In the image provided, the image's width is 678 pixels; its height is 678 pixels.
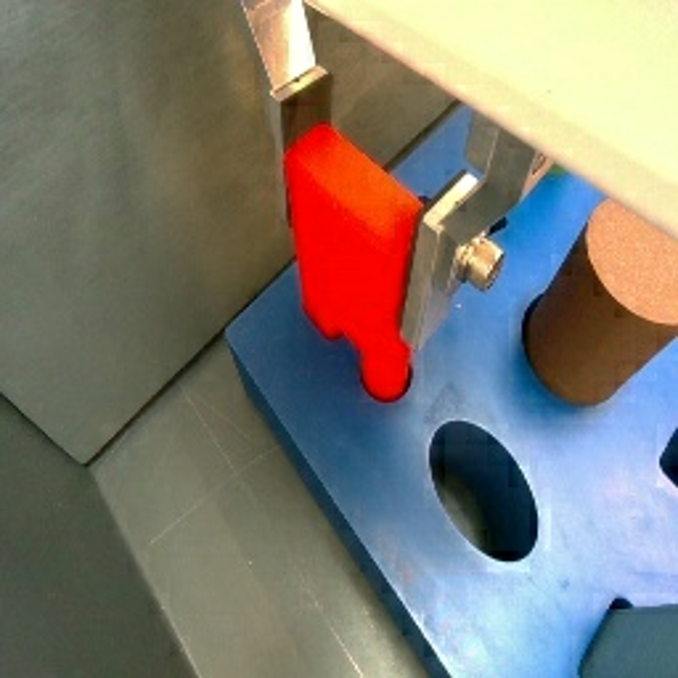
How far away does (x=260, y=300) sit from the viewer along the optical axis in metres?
0.187

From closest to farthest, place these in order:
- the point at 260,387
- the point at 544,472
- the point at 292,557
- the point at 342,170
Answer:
1. the point at 342,170
2. the point at 544,472
3. the point at 260,387
4. the point at 292,557

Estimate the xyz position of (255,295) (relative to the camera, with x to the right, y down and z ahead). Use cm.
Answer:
(-4.4, -2.0, 24.3)

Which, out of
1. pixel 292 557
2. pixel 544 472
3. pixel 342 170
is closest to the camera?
pixel 342 170

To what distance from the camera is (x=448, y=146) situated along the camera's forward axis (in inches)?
8.54

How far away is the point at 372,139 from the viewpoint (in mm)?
269

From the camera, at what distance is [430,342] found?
6.99 inches

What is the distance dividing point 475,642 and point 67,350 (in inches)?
7.76

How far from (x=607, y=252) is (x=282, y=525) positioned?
0.523 ft

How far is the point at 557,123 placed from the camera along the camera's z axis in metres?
0.060

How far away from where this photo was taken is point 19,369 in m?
0.188

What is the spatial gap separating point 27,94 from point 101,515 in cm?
14.5

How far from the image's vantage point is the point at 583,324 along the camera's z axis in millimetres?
142

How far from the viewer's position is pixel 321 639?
0.601 ft

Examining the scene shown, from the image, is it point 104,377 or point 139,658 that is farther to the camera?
point 104,377

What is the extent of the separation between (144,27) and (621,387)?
0.244m

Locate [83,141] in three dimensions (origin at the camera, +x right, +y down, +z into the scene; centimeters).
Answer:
(-11.4, -6.9, 18.9)

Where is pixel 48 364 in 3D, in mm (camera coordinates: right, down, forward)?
(-133, 8, 193)

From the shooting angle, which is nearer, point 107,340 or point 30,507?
point 30,507

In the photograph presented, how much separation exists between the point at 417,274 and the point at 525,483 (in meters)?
0.085

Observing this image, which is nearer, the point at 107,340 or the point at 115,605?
the point at 115,605

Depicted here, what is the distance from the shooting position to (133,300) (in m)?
0.208

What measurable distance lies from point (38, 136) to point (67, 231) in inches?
1.25
